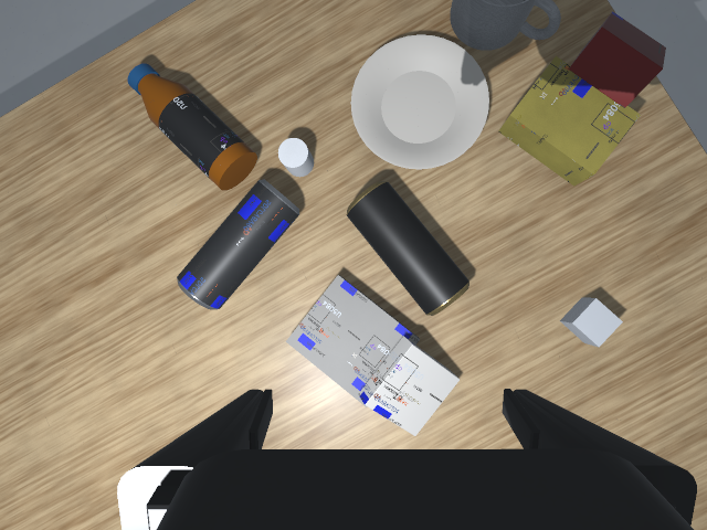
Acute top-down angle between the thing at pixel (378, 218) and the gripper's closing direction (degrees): 52
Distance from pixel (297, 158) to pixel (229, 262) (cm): 12.2
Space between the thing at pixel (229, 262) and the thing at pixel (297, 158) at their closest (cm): 2.3
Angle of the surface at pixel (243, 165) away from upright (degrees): 0
